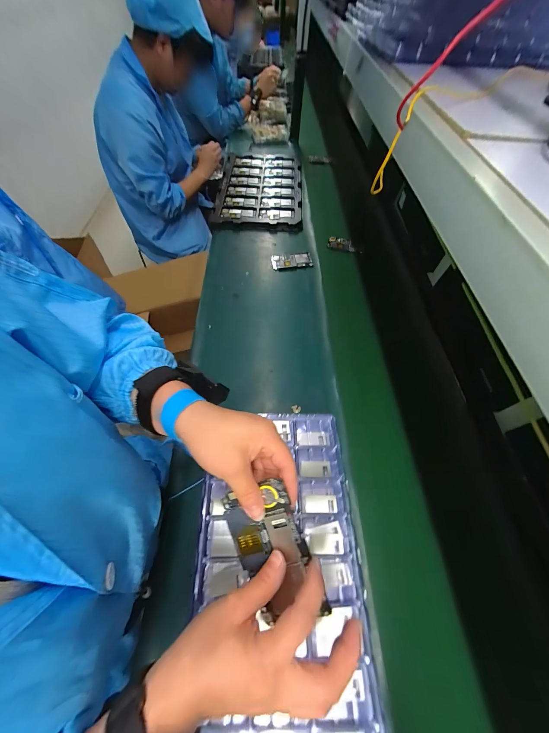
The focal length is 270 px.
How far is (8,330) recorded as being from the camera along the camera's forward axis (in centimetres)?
17.4

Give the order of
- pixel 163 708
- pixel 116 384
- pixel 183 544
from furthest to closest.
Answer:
pixel 183 544 > pixel 116 384 > pixel 163 708

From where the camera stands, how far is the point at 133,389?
0.27m

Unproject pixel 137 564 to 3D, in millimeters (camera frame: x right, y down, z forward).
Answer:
(-139, 201, 275)

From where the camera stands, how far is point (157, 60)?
79.5 centimetres

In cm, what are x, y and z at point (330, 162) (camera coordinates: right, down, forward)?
(25.4, -93.0, 124.2)

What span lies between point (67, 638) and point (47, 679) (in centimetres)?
1.8

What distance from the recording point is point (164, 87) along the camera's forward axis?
2.808 ft

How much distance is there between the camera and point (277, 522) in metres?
0.25

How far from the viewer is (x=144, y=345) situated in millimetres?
285

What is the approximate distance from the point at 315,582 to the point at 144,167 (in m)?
1.14

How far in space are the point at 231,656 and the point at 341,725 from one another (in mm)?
214

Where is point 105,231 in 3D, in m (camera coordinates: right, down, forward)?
(-1.011, -0.807, 1.628)

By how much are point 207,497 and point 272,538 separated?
162 millimetres

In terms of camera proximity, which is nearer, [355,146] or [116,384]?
[116,384]

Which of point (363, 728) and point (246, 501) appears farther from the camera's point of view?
point (363, 728)

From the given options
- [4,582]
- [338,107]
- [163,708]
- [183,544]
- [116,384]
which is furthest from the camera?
[338,107]

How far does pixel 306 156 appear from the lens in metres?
1.27

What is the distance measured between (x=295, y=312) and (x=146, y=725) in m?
0.76

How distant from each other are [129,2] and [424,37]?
2.792ft

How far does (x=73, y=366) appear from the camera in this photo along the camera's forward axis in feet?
0.73

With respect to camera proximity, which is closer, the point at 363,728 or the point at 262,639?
the point at 262,639

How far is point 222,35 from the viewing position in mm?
1147
